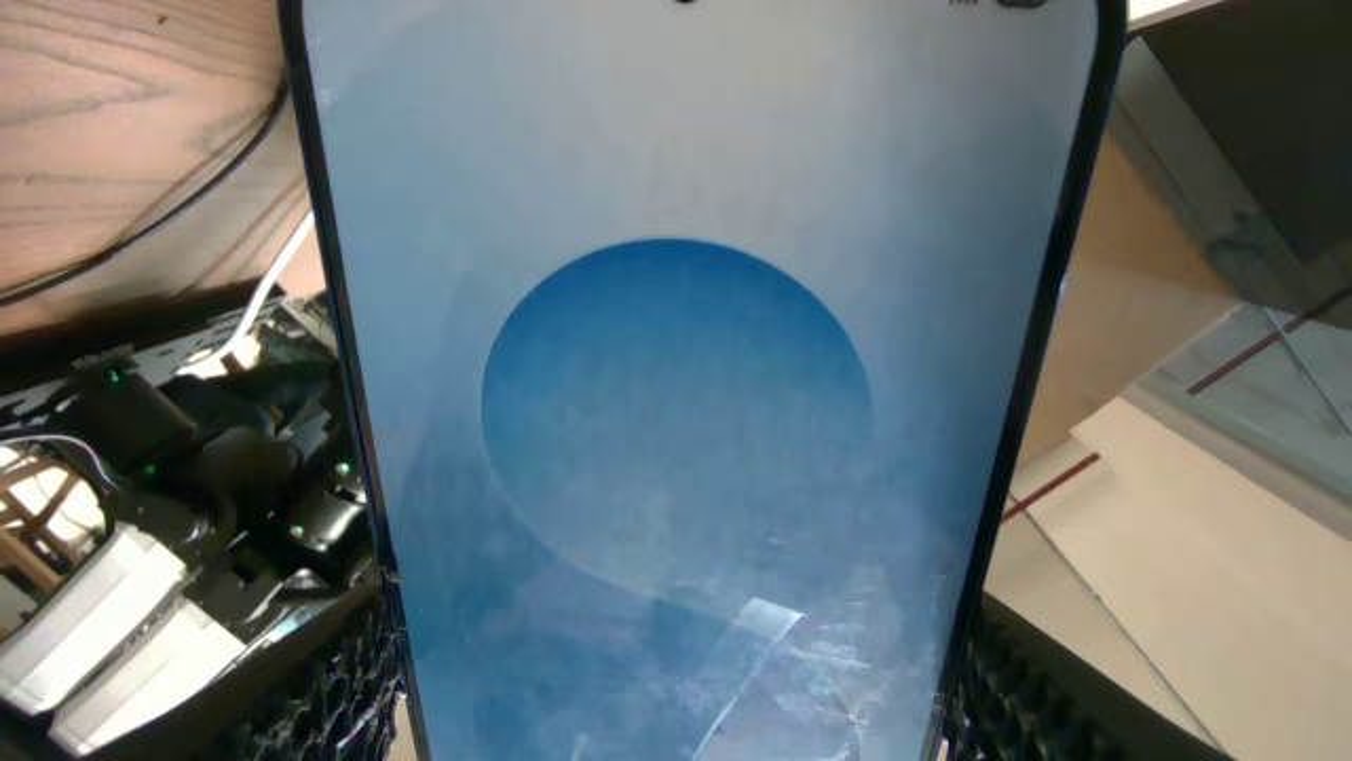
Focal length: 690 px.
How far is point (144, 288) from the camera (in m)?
0.45
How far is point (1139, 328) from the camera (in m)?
0.87
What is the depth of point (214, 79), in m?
0.34
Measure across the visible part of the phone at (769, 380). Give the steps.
Physical size ≈ 7.7 cm
Edge pixels: (347, 380), (1034, 380)
Apparent size = 1034 - 347 = 687 px
